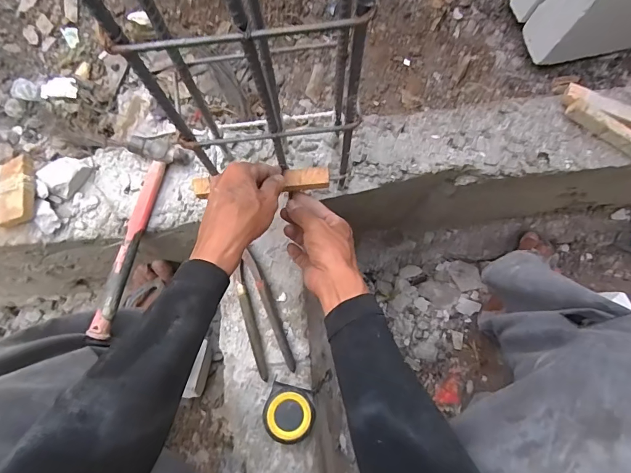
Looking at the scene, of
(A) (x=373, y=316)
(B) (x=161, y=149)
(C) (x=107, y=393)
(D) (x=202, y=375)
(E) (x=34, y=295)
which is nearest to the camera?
(C) (x=107, y=393)

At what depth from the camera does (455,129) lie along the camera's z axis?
63.2cm

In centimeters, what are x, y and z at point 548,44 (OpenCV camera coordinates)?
(45.0, -37.2, 76.5)

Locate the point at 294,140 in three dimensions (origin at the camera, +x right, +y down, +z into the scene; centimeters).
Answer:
(-3.4, -15.7, 64.5)

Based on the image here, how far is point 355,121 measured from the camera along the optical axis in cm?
42.0

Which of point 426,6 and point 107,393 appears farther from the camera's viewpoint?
point 426,6

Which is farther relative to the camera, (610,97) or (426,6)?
(426,6)

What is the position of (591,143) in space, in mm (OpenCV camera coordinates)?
(428, -144, 613)

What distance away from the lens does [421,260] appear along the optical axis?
2.944 ft

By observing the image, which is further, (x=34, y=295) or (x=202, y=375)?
(x=34, y=295)

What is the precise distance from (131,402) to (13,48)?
2.977 ft

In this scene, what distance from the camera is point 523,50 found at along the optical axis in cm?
85.5

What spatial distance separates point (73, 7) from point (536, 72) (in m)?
1.01

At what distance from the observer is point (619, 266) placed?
85.2cm

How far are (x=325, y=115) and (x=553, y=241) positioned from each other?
628mm

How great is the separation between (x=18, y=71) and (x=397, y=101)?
0.80 metres

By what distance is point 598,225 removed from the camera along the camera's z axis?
2.864 feet

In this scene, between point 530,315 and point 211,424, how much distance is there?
0.65 meters

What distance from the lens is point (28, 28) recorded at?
2.787 feet

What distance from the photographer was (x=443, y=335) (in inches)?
33.67

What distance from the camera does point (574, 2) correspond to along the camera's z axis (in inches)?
26.98

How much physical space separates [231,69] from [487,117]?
1.747 ft

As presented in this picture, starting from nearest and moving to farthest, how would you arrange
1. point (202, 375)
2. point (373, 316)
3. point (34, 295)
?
point (373, 316)
point (202, 375)
point (34, 295)
